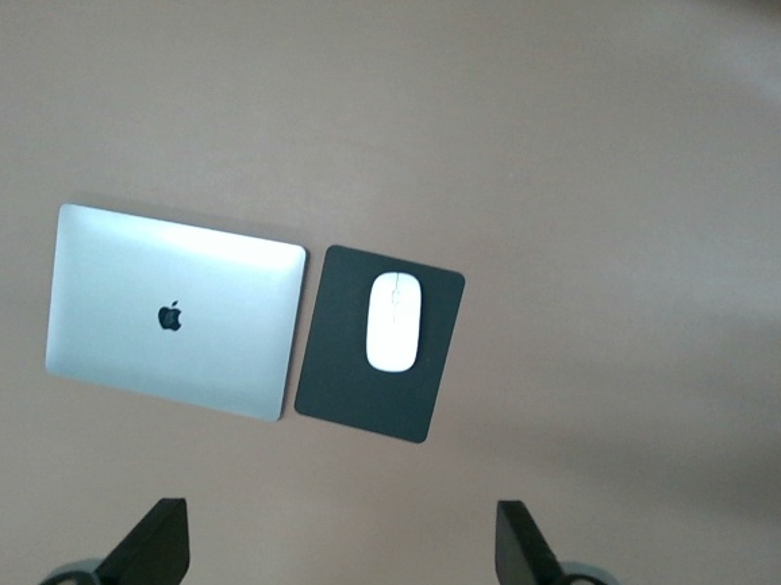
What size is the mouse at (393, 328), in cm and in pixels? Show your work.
Physical span ≈ 11.5 cm
Opposite edges: (391, 372), (396, 272)
Span in pixels = √((396 − 391)² + (372 − 272)²) = 100 px
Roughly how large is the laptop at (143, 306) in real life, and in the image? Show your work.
Physical span ≈ 30.3 cm
Opposite edges: (52, 290), (292, 334)
Span in pixels = √((292 − 52)² + (334 − 290)²) = 244 px
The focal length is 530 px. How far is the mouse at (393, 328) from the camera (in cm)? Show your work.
Depth = focal length × physical span / span in pixels = 530 × 11.5 / 100 = 61.0 cm
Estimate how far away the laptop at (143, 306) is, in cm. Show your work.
Depth = focal length × physical span / span in pixels = 530 × 30.3 / 244 = 65.8 cm
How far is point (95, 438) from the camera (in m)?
0.660
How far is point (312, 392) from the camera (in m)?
0.631
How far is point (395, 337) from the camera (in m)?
0.594
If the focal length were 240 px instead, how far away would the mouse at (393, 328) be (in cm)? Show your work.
Depth = focal length × physical span / span in pixels = 240 × 11.5 / 100 = 27.6 cm
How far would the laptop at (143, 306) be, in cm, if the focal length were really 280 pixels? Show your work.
Depth = focal length × physical span / span in pixels = 280 × 30.3 / 244 = 34.8 cm
